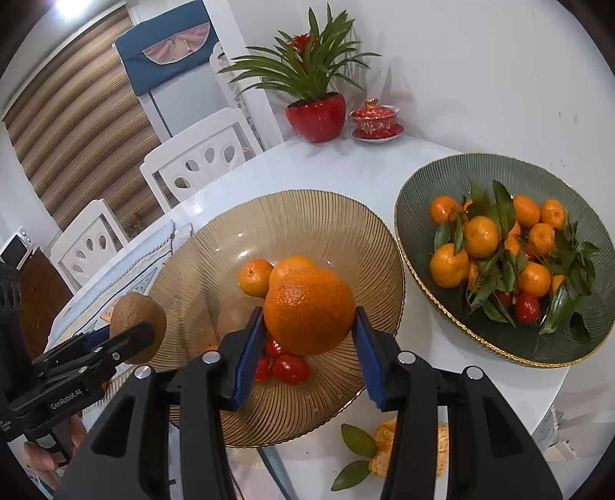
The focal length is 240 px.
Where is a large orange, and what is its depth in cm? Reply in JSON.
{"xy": [308, 309], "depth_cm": 10.1}
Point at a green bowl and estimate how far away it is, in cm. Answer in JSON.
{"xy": [447, 176], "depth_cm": 23.7}
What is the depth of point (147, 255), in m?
0.407
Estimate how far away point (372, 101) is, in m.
0.412
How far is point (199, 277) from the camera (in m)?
0.285
